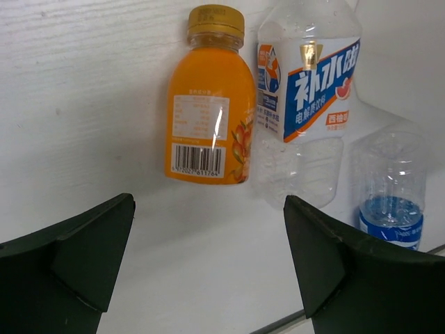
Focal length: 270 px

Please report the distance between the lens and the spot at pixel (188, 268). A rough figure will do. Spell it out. Twelve inches.
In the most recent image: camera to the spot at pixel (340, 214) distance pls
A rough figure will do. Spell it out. Fourteen inches.
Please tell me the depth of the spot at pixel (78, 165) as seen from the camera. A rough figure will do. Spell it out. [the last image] Nine inches.
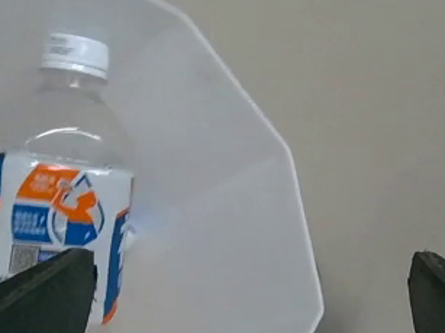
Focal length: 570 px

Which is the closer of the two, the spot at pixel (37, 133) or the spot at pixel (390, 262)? The spot at pixel (37, 133).
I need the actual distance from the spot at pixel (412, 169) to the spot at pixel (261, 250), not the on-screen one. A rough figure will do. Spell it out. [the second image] Twelve inches.
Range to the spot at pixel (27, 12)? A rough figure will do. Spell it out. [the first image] Seven inches.
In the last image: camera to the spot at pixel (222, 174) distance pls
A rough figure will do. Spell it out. Thirteen inches.
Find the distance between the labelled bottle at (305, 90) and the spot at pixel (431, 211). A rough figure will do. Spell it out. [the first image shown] Fifteen inches.
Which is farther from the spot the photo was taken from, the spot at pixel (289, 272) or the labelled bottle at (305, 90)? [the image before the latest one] The spot at pixel (289, 272).
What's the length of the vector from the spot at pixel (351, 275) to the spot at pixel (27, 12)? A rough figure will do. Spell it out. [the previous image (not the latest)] Nine inches.
